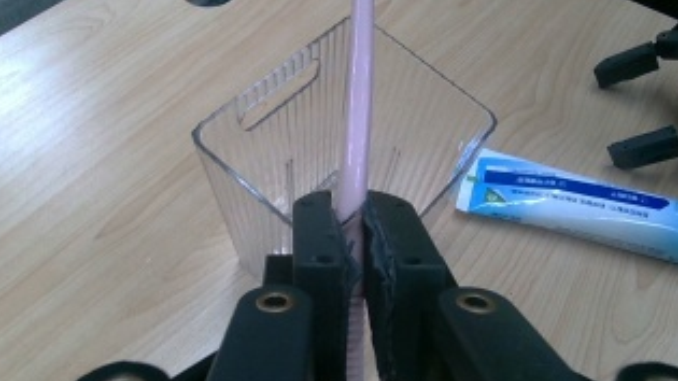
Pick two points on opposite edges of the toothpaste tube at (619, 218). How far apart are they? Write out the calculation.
True size ≈ 3.5 cm
Edge pixels: (613, 245), (627, 191)
Size in pixels = √((627 - 613)² + (245 - 191)²) = 56 px
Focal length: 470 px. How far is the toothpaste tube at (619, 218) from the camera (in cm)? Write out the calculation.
Distance from the camera = focal length × true size / size in pixels = 470 × 3.5 / 56 = 29.4 cm
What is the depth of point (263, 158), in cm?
24.0
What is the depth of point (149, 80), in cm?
36.1
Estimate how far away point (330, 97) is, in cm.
25.9
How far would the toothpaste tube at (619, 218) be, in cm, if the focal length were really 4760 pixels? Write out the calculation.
Distance from the camera = focal length × true size / size in pixels = 4760 × 3.5 / 56 = 297.5 cm
